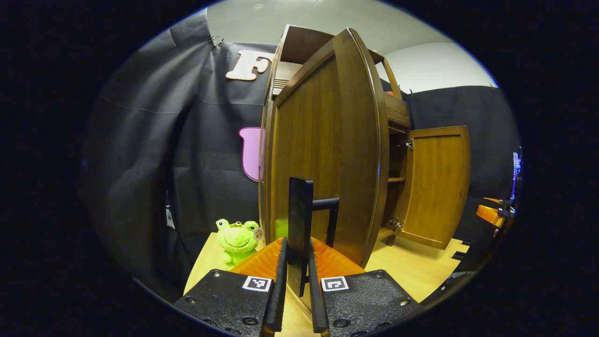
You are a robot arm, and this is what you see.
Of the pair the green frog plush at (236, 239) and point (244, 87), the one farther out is point (244, 87).
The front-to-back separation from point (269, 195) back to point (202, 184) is 10 inches.
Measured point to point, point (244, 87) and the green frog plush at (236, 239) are 29 inches apart.
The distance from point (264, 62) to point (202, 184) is 32 inches.
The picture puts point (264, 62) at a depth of 25 inches.
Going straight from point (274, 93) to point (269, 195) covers 11 inches.
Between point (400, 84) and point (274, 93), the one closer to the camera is point (274, 93).
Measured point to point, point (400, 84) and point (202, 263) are 84 inches apart.
